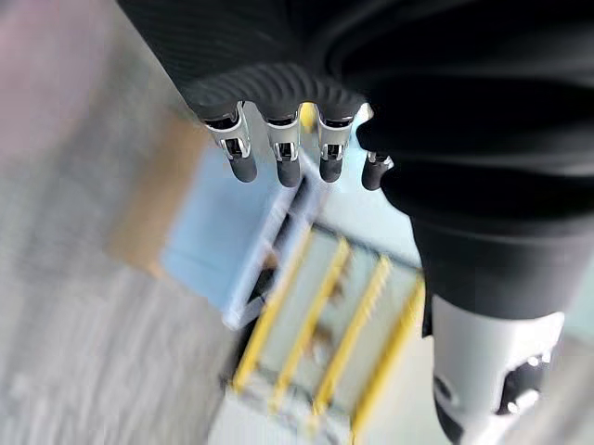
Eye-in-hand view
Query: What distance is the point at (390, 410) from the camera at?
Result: Estimated at 176.8 cm.
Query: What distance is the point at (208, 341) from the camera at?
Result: Estimated at 145.5 cm.
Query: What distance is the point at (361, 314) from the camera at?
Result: Estimated at 180.0 cm.
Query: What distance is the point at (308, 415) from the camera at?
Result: Estimated at 184.3 cm.
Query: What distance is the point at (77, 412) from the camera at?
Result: Estimated at 87.3 cm.
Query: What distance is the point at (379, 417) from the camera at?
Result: Estimated at 177.8 cm.
